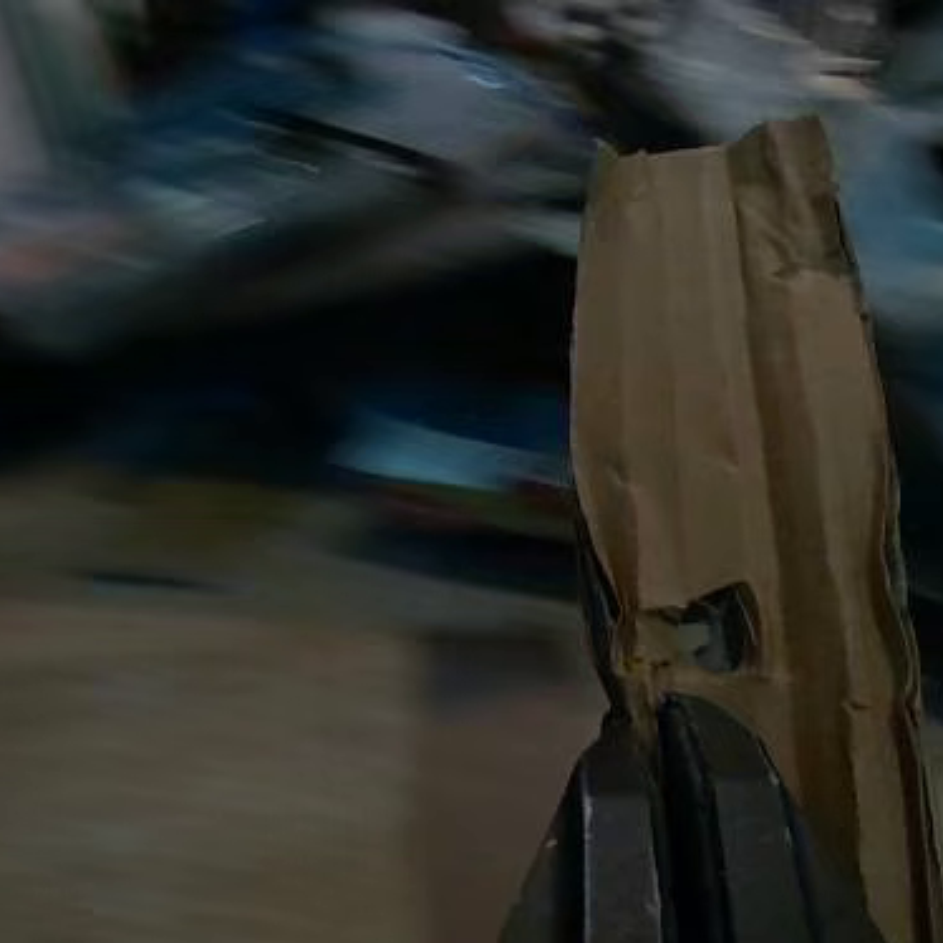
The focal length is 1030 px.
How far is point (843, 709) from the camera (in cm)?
12.5
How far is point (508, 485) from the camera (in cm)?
25.6
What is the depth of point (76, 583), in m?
0.28
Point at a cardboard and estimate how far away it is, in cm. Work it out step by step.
Position in the image: (732, 455)
Edges: (610, 633), (900, 591)
Size in pixels = sqrt((900 - 610)^2 + (633 - 591)^2) = 293 px
Actual size: about 3.8 cm
Distance = focal length * actual size / size in pixels = 1030 * 3.8 / 293 = 13.4 cm
